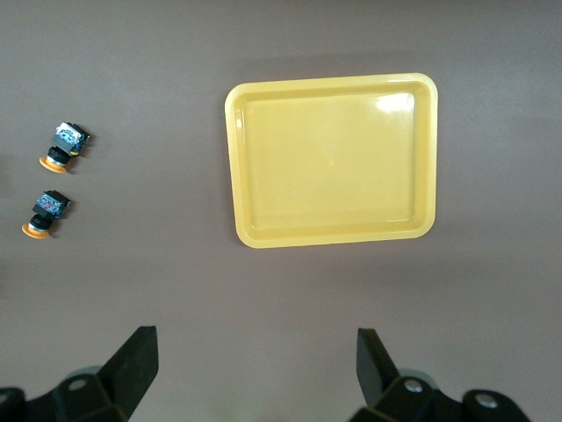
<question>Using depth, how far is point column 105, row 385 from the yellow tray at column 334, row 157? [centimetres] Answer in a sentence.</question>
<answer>Going straight from point column 105, row 385 to the yellow tray at column 334, row 157 covers 50.2 centimeters.</answer>
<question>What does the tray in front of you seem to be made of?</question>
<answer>Glossy plastic</answer>
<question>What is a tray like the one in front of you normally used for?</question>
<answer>It is normally used for holding or carrying items.</answer>
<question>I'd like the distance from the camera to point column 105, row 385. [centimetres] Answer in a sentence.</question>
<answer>The camera depth at point column 105, row 385 is 11.2 centimeters.</answer>
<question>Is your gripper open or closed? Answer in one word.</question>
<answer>Open</answer>
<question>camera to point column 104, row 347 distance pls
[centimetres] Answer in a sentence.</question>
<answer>By my estimate, point column 104, row 347 is 63.3 centimeters from the camera.</answer>
